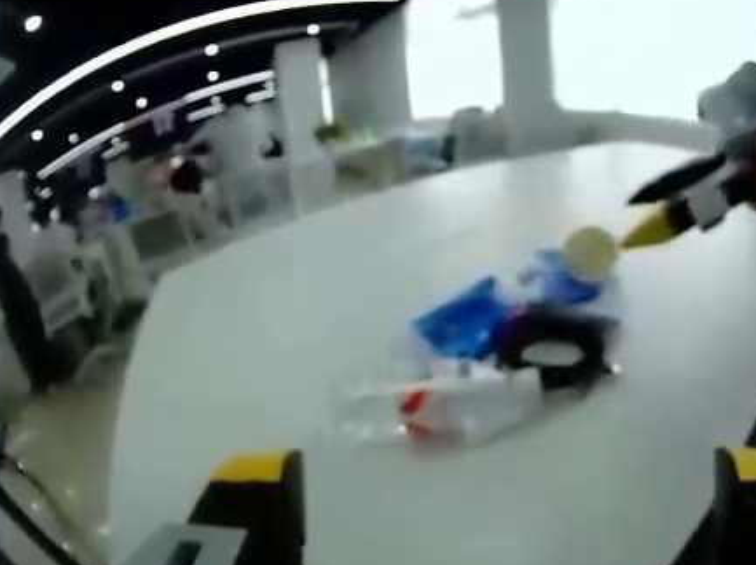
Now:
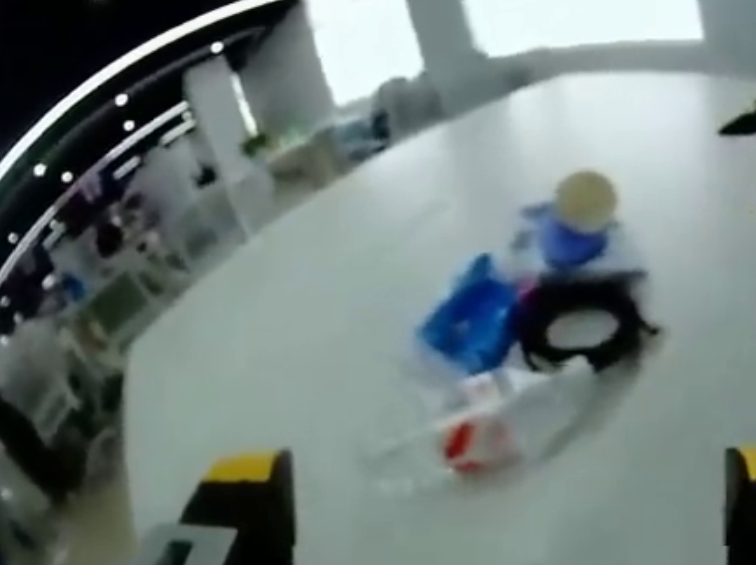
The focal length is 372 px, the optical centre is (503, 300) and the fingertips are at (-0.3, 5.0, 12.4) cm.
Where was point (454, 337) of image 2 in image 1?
[443, 334]
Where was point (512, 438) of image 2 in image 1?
[460, 415]
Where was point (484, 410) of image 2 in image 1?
[440, 385]
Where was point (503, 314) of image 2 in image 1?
[489, 327]
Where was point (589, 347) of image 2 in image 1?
[550, 366]
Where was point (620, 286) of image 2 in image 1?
[596, 329]
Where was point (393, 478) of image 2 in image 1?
[355, 423]
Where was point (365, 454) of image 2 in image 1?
[340, 402]
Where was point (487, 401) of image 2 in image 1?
[445, 378]
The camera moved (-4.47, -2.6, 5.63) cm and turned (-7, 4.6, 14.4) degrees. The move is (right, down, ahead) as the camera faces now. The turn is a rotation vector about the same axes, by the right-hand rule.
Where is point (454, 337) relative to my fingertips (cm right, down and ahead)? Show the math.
Match in image 1: (443, 334)
Lens distortion: small
Corrected for the turn = (443, 334) rotated by (7, -4.6, -14.4) degrees = (417, 307)
Shift in x = 417 − 454 = -37 px
Pixels from centre = 417 − 503 = -86 px
Depth = (focal length × move right − pixels from centre × move ahead) / shift = (372 × (-4.47) − (-86) × 5.63) / (-37) = (-1662.84 − (-484.18)) / (-37) = -1178.66 / (-37) = 31.9 cm
Right of the camera = (x − centre x) × depth / focal length = (454 − 503) × 31.9 / 372 = -4.2 cm
Down from the camera = (y − centre y) × depth / focal length = (337 − 300) × 31.9 / 372 = 3.2 cm
From the fingertips = (right, down, depth) − fingertips = (-4.2, 3.2, 31.9) − (-0.3, 5.0, 12.4) = (-3.9, -1.8, 19.5) cm
Is that point where the fingertips would close? no
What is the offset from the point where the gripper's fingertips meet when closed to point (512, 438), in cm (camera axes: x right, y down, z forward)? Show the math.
Match in image 1: (460, 415)
Lens distortion: small
Corrected for the turn = (460, 415) rotated by (7, -4.6, -14.4) degrees = (455, 379)
Shift in y = 379 − 438 = -59 px
Pixels from centre = 379 − 300 = 79 px
Depth = (focal length × move down − pixels from centre × move ahead) / shift = (372 × (-2.6) − 79 × 5.63) / (-59) = (-967.2 − 444.77) / (-59) = -1411.97 / (-59) = 23.9 cm
Right of the camera ≈ 0.6 cm
Down from the camera ≈ 9.3 cm
From the fingertips = (right, down, depth) − fingertips = (0.6, 9.3, 23.9) − (-0.3, 5.0, 12.4) = (0.9, 4.3, 11.5) cm
Is that point where the fingertips would close? no
